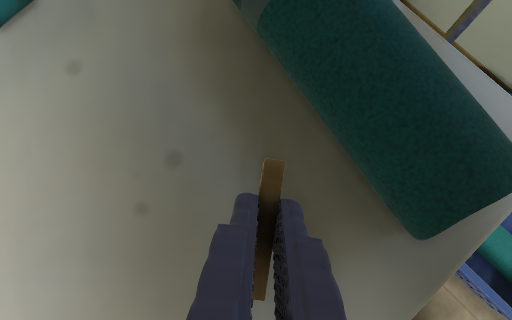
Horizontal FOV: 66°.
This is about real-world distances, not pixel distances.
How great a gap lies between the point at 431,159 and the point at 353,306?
12.2 centimetres

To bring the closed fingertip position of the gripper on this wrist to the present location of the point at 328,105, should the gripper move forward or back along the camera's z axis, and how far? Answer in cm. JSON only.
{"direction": "forward", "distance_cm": 3.9}

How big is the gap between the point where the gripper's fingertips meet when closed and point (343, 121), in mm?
80

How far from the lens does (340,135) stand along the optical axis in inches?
9.80

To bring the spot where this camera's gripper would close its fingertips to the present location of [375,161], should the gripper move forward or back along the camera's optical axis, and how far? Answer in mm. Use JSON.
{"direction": "forward", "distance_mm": 29}

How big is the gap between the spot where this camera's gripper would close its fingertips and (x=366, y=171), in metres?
0.078

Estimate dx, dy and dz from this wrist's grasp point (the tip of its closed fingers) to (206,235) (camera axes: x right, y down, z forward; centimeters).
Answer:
(-4.2, 2.5, 8.3)

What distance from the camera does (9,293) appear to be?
285 millimetres

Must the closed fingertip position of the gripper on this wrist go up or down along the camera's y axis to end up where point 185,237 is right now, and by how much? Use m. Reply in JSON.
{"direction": "down", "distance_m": 0.027}

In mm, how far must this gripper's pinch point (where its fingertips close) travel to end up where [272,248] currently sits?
16

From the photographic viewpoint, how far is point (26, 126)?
310mm

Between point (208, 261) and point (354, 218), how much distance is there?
183mm

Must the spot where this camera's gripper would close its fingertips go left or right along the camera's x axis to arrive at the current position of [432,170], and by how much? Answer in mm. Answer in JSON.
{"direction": "right", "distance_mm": 92}

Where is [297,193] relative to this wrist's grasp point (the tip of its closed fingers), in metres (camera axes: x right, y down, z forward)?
(0.026, -0.005, 0.087)

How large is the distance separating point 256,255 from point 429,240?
0.492ft

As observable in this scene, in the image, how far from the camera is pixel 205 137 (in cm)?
30.4

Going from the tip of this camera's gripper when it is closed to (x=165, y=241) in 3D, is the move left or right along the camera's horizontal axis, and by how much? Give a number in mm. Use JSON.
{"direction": "left", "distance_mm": 72}

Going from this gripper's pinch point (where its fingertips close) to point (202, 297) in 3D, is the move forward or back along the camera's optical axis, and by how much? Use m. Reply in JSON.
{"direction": "back", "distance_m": 0.098}

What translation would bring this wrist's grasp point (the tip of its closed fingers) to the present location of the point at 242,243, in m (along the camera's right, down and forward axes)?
(-0.010, 0.000, -0.063)

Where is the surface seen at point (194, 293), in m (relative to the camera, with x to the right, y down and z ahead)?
(-0.044, 0.095, 0.281)
